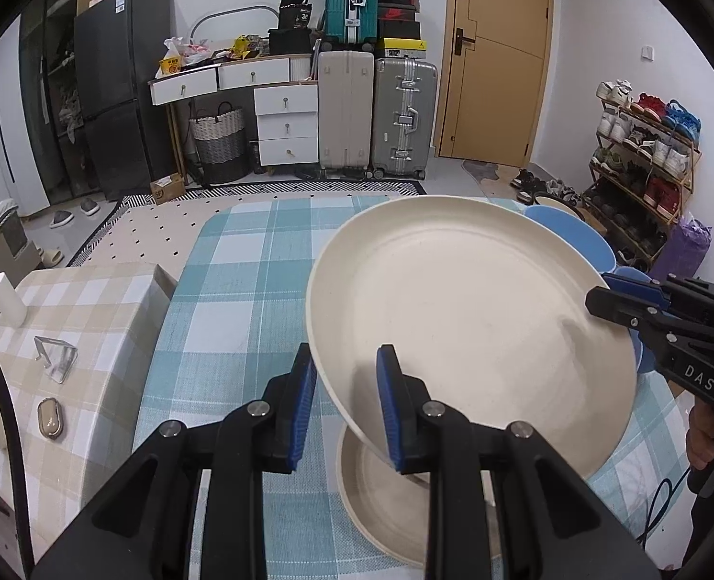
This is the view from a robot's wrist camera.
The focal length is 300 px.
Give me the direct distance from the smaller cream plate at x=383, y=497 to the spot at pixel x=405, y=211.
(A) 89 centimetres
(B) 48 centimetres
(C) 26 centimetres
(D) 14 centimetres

C

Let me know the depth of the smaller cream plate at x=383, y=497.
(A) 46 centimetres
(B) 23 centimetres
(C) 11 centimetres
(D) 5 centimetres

B

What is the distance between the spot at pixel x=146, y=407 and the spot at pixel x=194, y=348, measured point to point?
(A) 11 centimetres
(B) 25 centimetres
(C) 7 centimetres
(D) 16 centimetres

A

